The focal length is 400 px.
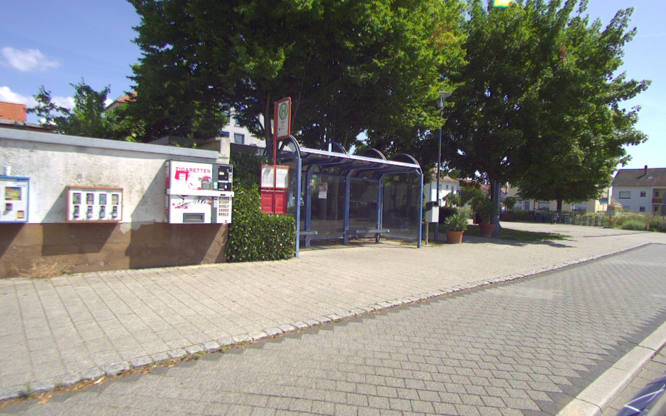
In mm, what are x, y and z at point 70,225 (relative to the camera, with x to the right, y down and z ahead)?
(-3889, 252, 5762)

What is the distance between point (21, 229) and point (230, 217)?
10.5 ft

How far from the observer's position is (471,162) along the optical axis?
56.2ft

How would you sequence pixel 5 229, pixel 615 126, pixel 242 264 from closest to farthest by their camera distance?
1. pixel 5 229
2. pixel 242 264
3. pixel 615 126

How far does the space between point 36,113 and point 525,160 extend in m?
15.6

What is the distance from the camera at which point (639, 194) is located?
3096 inches

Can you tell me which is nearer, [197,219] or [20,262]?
[20,262]

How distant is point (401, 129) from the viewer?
1594 centimetres

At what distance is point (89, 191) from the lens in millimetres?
5770

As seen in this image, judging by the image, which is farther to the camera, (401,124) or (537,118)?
(537,118)

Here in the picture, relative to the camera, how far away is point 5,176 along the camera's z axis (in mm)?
5044

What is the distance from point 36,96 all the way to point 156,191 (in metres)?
4.22

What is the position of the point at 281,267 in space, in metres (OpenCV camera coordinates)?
(-0.95, 1.04, 7.23)

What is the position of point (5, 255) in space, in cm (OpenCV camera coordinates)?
(-447, 62, 526)

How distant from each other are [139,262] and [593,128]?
1672 centimetres

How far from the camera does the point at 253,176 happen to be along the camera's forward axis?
8158 millimetres

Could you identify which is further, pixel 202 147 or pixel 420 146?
pixel 420 146

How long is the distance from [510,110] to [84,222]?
47.6ft

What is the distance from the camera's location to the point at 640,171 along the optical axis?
266 ft

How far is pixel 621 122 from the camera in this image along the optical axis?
58.2ft

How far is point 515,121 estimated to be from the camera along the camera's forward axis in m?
15.5

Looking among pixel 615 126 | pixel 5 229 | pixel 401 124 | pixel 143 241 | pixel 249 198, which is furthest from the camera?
pixel 615 126

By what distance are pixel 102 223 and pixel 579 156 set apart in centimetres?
1438
